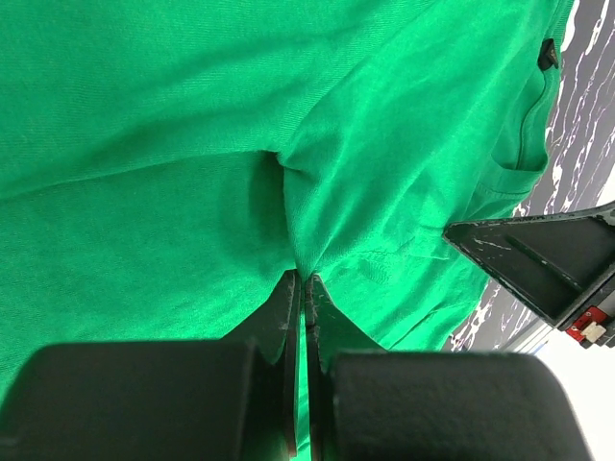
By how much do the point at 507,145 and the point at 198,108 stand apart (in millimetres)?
223

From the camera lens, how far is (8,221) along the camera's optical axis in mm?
100

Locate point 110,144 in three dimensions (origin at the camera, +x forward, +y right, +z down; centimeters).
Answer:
(10.4, -5.6, -2.5)

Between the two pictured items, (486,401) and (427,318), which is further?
(427,318)

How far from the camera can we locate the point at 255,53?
118 mm

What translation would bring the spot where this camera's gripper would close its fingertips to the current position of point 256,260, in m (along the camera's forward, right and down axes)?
(0.009, -0.020, -0.008)

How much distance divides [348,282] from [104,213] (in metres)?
0.130

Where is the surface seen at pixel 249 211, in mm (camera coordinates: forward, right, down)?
(147, -23, -9)

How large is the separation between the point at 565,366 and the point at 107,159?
2.558 ft

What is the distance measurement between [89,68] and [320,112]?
0.079 meters

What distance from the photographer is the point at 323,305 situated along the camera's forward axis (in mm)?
105

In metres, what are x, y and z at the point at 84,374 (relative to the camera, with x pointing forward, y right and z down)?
(0.033, -0.020, 0.012)

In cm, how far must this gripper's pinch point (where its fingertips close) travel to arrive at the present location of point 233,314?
3.7

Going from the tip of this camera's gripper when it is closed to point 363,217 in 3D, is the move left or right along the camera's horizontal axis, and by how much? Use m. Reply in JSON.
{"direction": "right", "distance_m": 0.027}

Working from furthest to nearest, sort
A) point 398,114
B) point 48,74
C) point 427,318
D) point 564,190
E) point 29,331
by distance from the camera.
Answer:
point 564,190 → point 427,318 → point 398,114 → point 29,331 → point 48,74

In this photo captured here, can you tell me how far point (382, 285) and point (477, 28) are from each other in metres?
0.144

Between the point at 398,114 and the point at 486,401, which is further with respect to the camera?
the point at 398,114

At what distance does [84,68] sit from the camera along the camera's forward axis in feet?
0.305

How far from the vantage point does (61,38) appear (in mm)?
88

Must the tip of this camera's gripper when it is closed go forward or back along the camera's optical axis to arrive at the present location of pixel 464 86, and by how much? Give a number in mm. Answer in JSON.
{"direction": "forward", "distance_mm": 36}

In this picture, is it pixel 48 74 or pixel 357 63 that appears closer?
pixel 48 74

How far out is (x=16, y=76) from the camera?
0.281 ft

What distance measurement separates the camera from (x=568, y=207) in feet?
1.345

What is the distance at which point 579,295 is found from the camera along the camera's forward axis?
0.195 meters

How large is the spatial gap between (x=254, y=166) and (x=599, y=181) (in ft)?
1.559

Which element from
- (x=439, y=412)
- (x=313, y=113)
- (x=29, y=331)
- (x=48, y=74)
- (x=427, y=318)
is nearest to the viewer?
(x=439, y=412)

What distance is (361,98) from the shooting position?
15.4 cm
